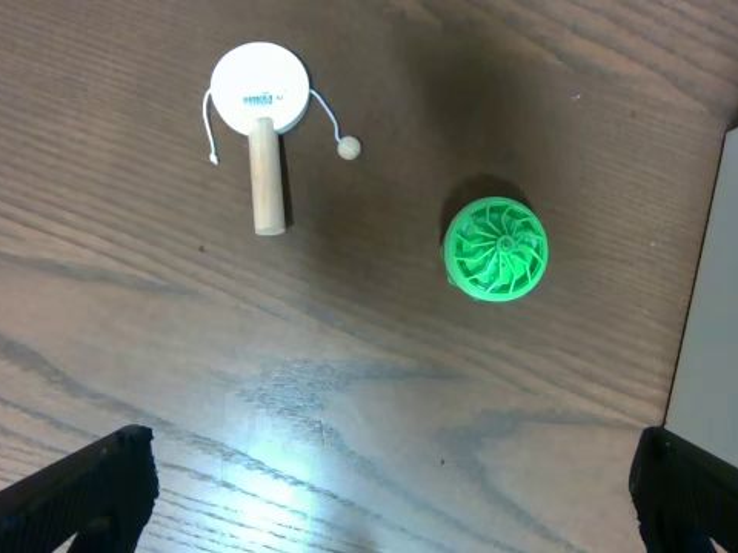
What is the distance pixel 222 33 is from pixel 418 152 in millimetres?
124

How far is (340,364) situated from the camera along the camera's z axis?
26.1cm

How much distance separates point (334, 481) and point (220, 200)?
0.157 meters

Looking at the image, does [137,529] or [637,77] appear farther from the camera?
[637,77]

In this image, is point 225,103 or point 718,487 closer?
point 718,487

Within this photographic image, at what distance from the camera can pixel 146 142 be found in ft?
0.870

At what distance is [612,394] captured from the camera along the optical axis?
26.4cm

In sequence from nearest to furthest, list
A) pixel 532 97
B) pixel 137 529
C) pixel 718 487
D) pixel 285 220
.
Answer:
pixel 718 487 → pixel 137 529 → pixel 285 220 → pixel 532 97

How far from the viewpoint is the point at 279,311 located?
262mm

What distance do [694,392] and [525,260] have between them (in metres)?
0.113

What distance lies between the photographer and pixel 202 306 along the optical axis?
0.261m

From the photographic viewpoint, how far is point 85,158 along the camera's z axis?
0.865 ft

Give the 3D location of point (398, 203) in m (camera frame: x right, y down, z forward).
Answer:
(0.016, -0.039, 0.267)

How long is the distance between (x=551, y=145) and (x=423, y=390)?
0.496 feet

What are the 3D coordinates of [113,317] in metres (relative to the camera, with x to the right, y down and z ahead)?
(-0.131, 0.021, 0.259)

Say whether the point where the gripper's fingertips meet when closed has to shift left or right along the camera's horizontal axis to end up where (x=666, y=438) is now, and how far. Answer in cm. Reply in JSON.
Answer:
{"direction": "right", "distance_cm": 5.0}

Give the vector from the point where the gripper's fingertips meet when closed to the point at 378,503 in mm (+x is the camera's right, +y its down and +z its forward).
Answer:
(3, 83, 162)

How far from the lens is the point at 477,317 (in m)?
0.264

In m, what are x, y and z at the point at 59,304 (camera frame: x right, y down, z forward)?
(-0.158, 0.014, 0.258)

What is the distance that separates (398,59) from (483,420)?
0.200 metres

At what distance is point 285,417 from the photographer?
0.847 feet

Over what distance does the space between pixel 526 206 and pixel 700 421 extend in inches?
5.42

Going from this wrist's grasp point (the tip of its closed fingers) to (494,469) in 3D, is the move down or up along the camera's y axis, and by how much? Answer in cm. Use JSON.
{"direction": "down", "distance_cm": 6.8}

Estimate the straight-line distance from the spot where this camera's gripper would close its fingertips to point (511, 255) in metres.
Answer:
0.164

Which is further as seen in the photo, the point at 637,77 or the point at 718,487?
the point at 637,77

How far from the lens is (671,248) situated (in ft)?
0.887

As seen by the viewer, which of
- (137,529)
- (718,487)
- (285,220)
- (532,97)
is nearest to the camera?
(718,487)
